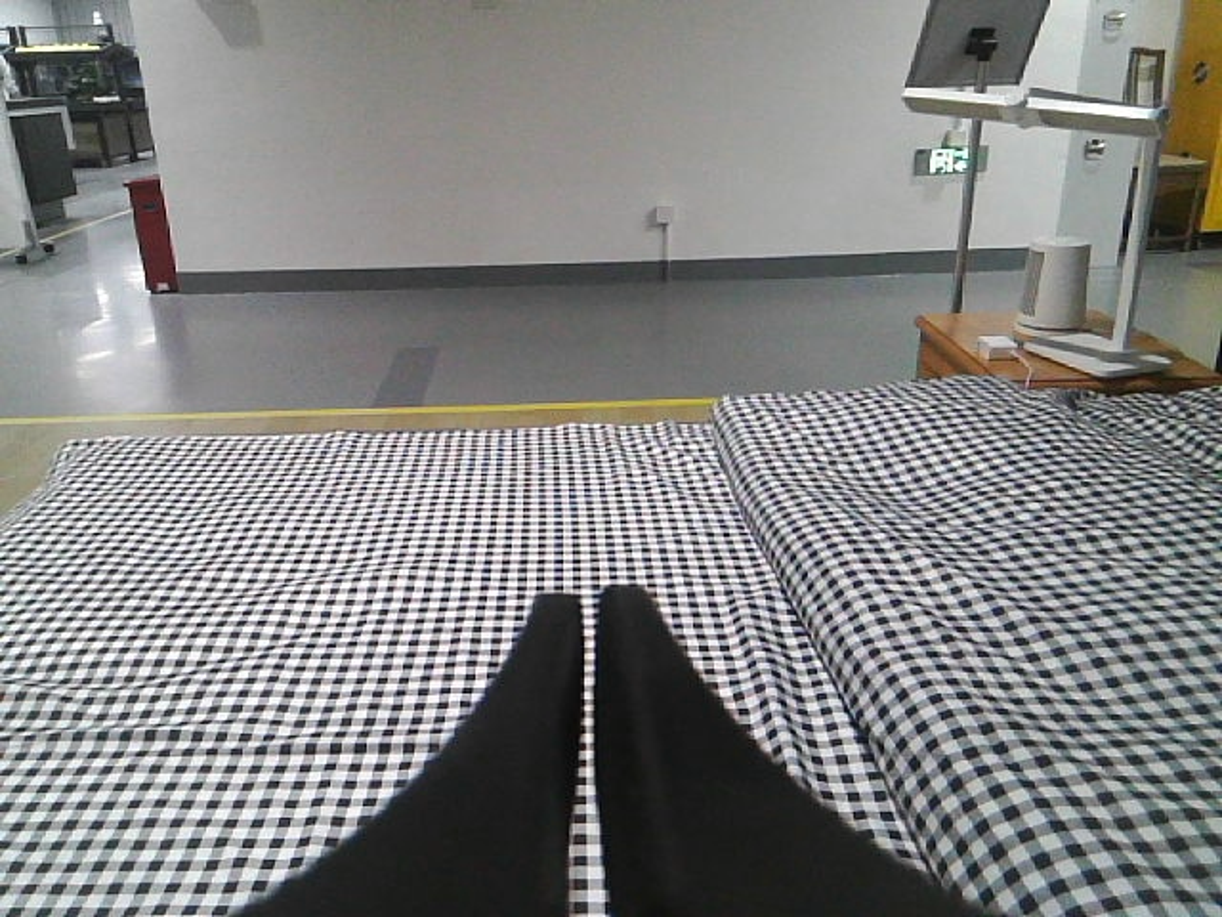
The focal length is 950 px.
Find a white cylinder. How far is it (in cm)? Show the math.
Position in the image: (1058, 262)
Opposite edges: (1050, 329), (1057, 237)
Apparent size = √((1057 - 1050)² + (329 - 237)²) = 92 px
True size ≈ 17.3 cm
Distance = focal length · true size / apparent size = 950 · 17.3 / 92 = 178.6 cm
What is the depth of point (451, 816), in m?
0.07
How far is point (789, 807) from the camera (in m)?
0.07
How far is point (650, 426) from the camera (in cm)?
148.4
